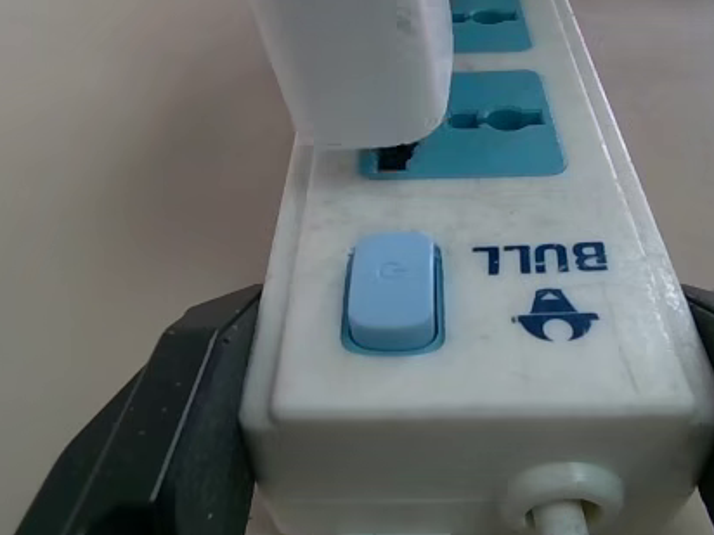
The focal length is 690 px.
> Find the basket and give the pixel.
I'd need a view that shows the basket, and this one doesn't.
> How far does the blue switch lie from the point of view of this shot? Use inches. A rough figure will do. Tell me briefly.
Somewhere near 3 inches.
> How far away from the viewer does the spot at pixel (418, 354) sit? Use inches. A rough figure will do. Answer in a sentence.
I'd say 3 inches.
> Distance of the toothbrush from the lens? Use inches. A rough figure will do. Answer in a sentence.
I'd need a view that shows the toothbrush, and this one doesn't.
